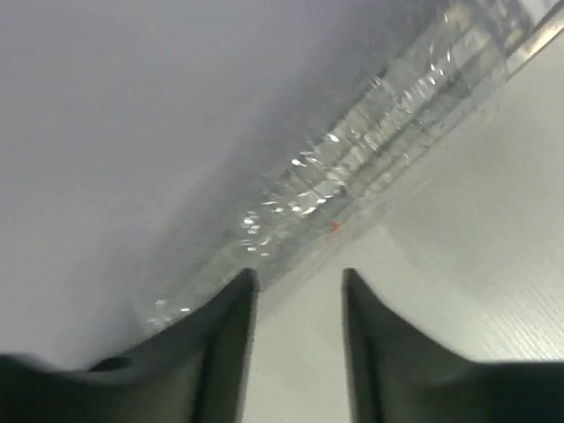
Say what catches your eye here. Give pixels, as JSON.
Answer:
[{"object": "plain clear plastic bottle", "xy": [368, 142]}]

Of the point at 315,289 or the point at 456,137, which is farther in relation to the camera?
the point at 315,289

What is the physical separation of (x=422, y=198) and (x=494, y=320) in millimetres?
60

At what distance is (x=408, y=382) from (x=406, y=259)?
0.458 feet

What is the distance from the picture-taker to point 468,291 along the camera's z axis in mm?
185

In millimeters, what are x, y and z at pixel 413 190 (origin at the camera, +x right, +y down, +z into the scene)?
(56, -9, 189)

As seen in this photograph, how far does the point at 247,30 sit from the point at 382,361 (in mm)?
171

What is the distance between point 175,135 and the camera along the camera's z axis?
9.27 inches

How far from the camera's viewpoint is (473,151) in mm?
173

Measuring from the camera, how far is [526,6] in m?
0.152

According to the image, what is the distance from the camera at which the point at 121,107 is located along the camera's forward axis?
23.8 centimetres

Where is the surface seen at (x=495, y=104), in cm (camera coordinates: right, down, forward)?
(8.1, -4.1, 16.5)

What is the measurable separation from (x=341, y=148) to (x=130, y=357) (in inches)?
4.82

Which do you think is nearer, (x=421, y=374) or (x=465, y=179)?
(x=421, y=374)

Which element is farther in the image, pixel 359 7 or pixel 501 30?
pixel 359 7

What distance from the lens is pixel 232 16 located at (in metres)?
0.207

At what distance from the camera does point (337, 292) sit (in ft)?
0.716

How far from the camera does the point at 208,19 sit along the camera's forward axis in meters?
0.212
